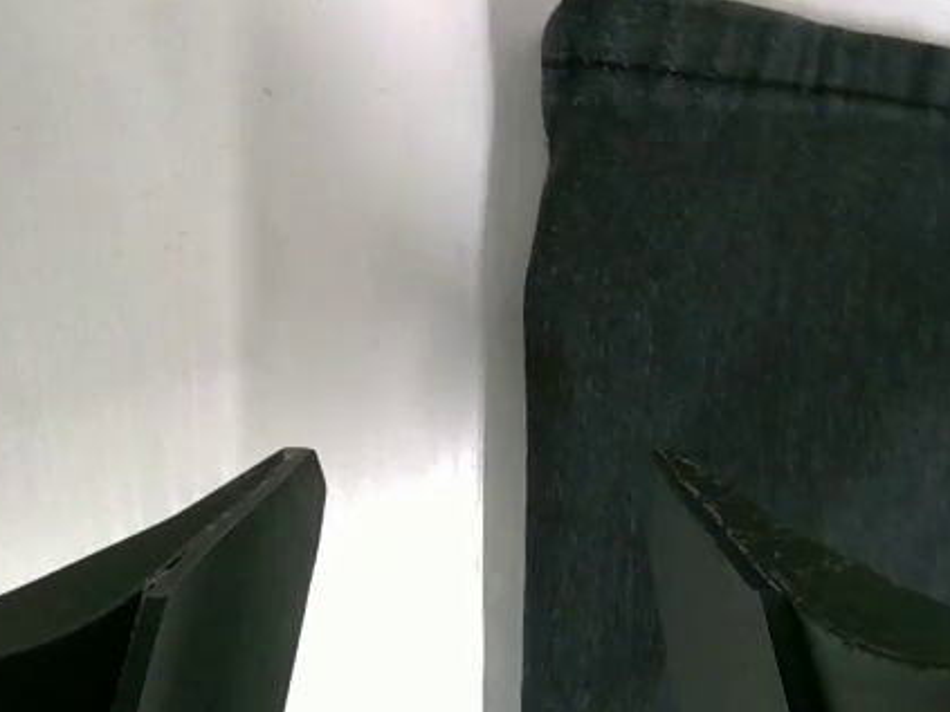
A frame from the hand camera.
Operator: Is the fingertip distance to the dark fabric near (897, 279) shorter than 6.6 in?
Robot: yes
